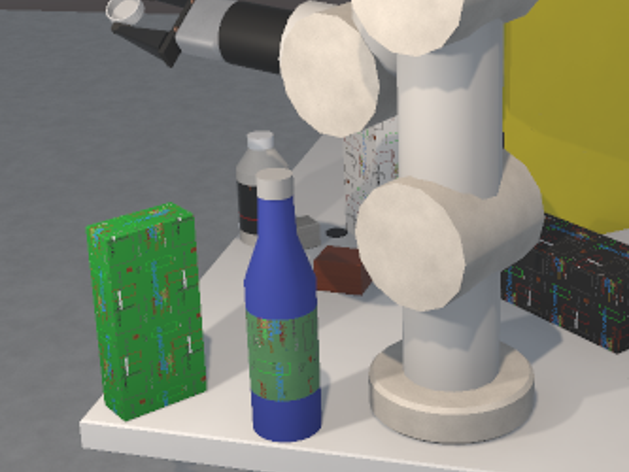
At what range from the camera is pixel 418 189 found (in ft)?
3.366

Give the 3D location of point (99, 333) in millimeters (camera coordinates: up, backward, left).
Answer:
(-85, -1145, 189)

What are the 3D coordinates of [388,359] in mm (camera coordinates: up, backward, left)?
(-110, -1165, -65)

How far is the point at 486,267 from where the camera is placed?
1.053 m

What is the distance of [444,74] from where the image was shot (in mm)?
1001

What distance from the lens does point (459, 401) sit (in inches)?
43.09

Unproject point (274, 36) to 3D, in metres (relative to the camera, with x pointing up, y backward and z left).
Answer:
(0.178, -1.161, 0.036)

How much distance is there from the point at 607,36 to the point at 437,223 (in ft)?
1.571

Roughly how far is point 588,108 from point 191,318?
1.737 feet

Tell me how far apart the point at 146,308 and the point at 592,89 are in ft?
1.890

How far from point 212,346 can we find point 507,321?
0.292m

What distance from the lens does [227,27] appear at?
46.61 inches

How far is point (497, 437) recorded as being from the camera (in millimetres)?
1102

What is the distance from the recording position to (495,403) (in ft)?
3.579

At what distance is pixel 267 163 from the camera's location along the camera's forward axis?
1.463 metres

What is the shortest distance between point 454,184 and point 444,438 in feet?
0.712

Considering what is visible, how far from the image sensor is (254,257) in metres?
1.067
